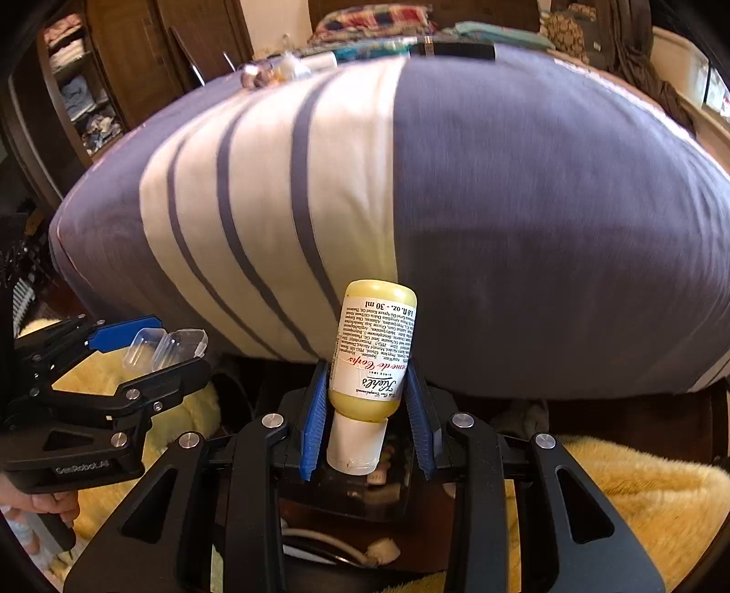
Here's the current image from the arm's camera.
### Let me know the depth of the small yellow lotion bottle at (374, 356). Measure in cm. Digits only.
10.4

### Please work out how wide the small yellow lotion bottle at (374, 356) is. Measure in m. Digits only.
0.030

